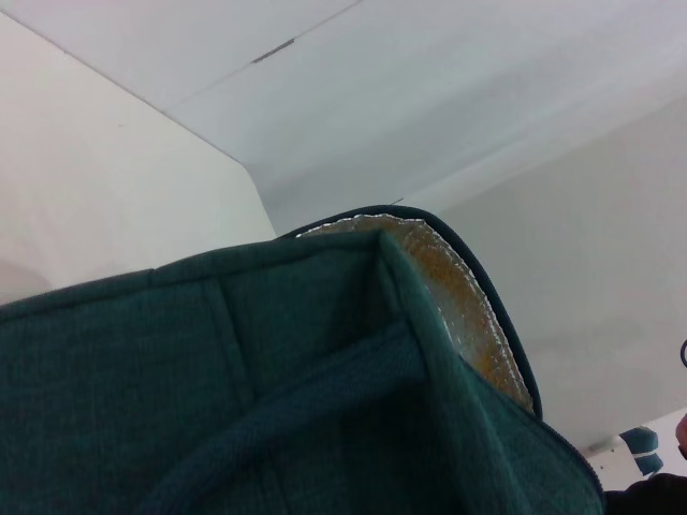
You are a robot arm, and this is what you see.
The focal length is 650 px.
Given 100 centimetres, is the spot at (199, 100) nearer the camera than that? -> yep
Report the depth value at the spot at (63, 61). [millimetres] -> around 473 millimetres
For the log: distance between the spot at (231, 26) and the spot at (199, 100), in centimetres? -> around 11.1 centimetres
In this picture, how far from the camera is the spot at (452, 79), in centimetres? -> around 81.4 centimetres
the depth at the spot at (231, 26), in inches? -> around 20.9 inches
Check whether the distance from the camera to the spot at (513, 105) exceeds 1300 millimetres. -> nope
